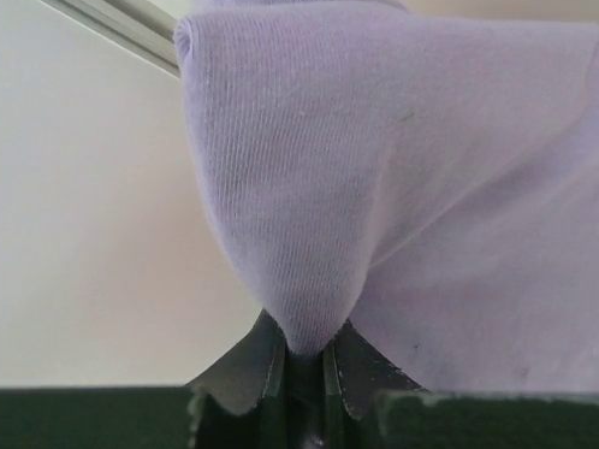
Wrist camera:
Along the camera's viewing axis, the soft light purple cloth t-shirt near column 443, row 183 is 13 cm out.
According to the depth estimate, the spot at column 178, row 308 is 41 cm from the camera.
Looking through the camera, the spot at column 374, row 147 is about 10 cm away.
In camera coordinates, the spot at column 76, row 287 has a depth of 35 cm.
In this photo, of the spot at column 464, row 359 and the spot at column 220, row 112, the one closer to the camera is the spot at column 220, row 112.
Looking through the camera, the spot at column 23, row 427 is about 3 cm away.
